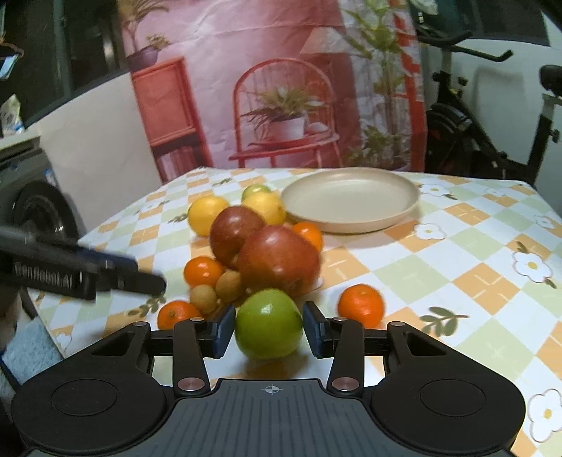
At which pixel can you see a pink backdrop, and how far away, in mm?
[281, 88], 871 mm

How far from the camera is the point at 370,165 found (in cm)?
111.0

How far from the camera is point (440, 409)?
41 millimetres

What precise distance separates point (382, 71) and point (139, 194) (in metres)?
1.329

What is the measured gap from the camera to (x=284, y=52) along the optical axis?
2.616 feet

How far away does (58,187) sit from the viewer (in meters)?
1.067

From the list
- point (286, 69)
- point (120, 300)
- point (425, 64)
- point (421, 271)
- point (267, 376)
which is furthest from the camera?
point (425, 64)

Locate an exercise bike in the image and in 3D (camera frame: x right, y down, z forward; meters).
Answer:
[477,140], at (0.954, -0.482, 0.843)

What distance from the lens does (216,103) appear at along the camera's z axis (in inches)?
33.54

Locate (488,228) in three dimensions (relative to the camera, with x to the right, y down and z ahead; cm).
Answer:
(28.0, -2.3, 24.8)

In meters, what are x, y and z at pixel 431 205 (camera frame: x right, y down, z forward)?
(0.235, -0.059, 0.324)

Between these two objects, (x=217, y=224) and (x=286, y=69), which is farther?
(x=286, y=69)

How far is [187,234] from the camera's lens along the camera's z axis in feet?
1.266

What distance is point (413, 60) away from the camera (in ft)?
2.835

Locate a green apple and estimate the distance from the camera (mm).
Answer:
[269, 323], 129 mm

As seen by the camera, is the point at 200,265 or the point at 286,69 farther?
the point at 286,69

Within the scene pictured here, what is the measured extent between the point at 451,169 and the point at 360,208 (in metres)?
1.136

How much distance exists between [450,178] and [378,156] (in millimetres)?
767

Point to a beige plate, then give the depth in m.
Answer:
(351, 200), 0.369 m

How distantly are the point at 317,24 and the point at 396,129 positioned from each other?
0.601 metres

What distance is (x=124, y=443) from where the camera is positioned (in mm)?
34
